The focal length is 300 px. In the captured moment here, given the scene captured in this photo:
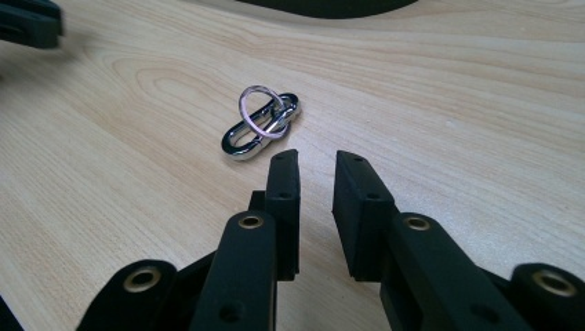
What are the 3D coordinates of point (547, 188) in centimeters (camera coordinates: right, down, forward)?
(10.1, 0.9, 11.8)

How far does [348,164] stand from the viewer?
0.302 feet

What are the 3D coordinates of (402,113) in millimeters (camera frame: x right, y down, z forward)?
(55, -26, 149)

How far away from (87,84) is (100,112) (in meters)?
0.037

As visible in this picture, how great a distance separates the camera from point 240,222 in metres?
0.071

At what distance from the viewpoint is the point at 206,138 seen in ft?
0.546

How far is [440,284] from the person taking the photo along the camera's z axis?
0.173 ft

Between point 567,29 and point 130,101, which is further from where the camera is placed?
point 130,101

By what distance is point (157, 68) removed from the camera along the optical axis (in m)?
0.209

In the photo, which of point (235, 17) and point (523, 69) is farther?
point (235, 17)

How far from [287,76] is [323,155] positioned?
61 millimetres

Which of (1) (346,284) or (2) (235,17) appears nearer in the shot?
(1) (346,284)

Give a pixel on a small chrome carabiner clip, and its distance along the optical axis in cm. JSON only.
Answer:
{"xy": [261, 127], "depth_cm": 16.0}

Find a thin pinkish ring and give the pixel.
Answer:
[257,109]

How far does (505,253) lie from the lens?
10.9 cm

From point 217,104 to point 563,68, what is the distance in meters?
0.179

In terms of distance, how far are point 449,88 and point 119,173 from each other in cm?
18.2

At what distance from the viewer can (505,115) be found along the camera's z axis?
0.137 m

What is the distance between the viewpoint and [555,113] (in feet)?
0.436
